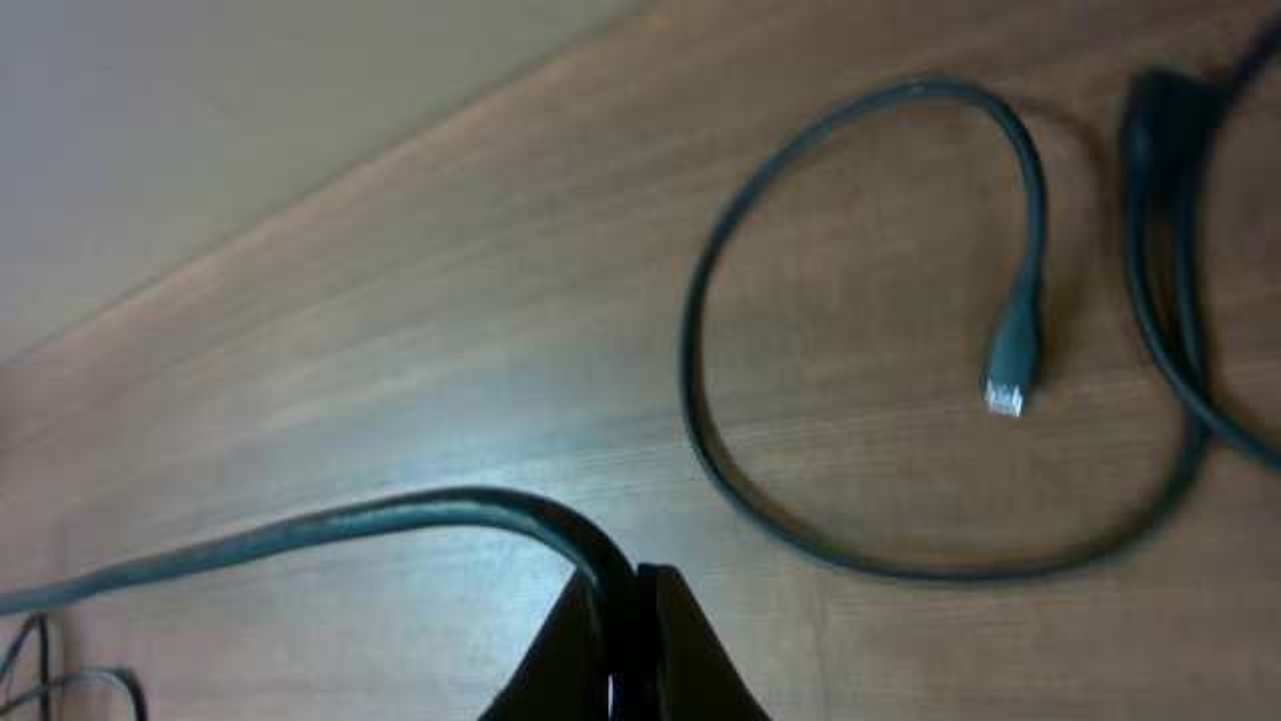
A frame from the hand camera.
Question: What is the longest measurement of the small plug at (x=1015, y=339) in centimetres? Leave out the unit.
Answer: 4.3

Question: Depth estimate for the small plug at (x=1015, y=339), please. Use centimetres. Leave out the unit.
Answer: 20.6

